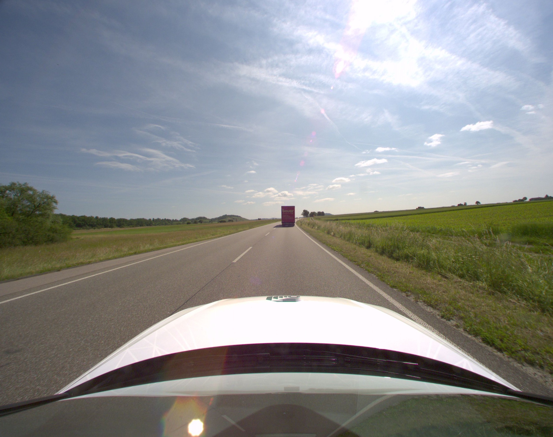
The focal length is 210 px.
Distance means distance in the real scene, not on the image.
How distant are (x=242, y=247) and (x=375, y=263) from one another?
6.85 metres

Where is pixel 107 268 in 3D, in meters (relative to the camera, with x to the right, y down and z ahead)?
(-5.80, 1.71, 6.96)

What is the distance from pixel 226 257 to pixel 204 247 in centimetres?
398

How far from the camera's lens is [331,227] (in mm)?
20153

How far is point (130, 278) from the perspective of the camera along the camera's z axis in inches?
223

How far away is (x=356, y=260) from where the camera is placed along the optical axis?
737 centimetres

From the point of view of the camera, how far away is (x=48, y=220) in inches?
1930

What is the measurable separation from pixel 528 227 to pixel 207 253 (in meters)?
15.6

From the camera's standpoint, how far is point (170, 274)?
5.84m

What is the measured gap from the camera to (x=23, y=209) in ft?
151

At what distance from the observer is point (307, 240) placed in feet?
47.8

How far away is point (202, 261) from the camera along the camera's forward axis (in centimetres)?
755

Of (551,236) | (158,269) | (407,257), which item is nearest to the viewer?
(158,269)

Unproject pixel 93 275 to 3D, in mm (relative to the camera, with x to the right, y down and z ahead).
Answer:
(-5563, 1713, 6179)

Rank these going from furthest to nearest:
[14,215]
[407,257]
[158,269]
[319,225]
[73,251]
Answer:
[14,215] > [319,225] > [73,251] > [407,257] > [158,269]

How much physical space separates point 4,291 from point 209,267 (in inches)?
182

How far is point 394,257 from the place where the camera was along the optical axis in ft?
25.8

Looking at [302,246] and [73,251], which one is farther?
[73,251]

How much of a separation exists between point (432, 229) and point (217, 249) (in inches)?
630

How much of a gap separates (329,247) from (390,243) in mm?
3134

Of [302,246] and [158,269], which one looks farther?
[302,246]

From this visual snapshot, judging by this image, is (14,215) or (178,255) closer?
(178,255)

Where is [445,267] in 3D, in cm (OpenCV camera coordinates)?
(457, 136, 573)
